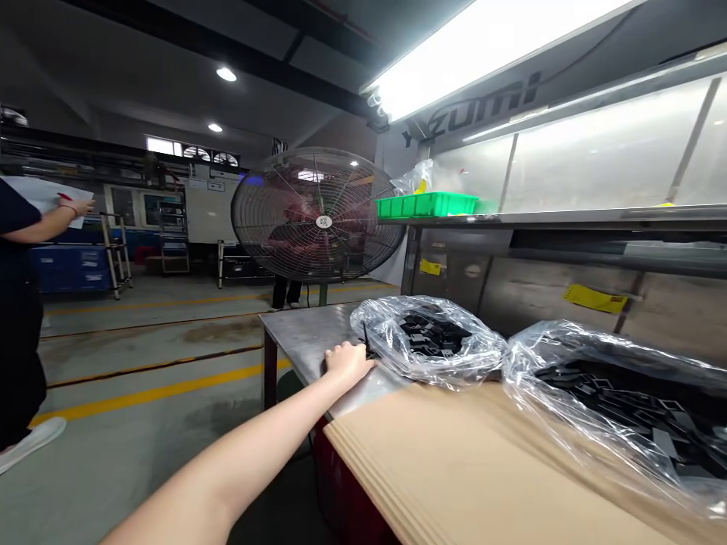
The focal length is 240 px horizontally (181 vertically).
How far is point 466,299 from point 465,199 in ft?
1.220

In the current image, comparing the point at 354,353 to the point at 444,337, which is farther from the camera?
the point at 444,337

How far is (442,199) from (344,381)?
21.75 inches

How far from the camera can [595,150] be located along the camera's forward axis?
487 millimetres

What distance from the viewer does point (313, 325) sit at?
630 millimetres

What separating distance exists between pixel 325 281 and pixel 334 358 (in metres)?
0.775

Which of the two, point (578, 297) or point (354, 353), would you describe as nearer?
point (354, 353)

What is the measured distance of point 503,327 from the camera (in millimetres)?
711

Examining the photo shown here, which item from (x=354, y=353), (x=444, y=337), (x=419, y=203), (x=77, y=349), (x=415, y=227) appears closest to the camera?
(x=354, y=353)

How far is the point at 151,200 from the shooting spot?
4642 millimetres

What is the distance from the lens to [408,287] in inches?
35.88

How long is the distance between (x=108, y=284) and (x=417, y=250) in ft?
12.581

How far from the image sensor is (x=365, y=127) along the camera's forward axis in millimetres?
4504

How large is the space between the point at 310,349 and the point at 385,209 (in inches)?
21.20

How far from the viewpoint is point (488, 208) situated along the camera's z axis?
66.7 cm

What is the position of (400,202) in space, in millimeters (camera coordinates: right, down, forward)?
(102, -258, 674)

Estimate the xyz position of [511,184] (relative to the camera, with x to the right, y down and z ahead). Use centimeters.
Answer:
(36.5, -28.8, 61.1)

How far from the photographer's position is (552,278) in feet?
1.845

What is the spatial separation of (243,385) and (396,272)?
4.057ft

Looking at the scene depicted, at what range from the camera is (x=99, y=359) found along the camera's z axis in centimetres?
160.2

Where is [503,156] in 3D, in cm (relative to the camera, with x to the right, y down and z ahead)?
(34.8, -38.7, 61.7)

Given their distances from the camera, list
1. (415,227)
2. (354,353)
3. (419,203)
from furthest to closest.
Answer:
1. (415,227)
2. (419,203)
3. (354,353)
